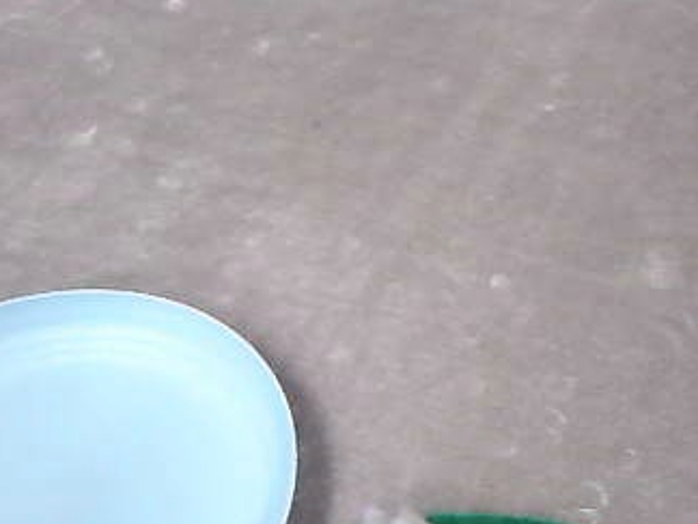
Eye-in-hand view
From the look of it, the spot at x=421, y=139 is 52.7 centimeters from the camera.
From the lens, the spot at x=683, y=72 is about 55.4 centimeters away.
Relative to the camera, the spot at x=627, y=516 sits at a depth of 35.5 centimeters.
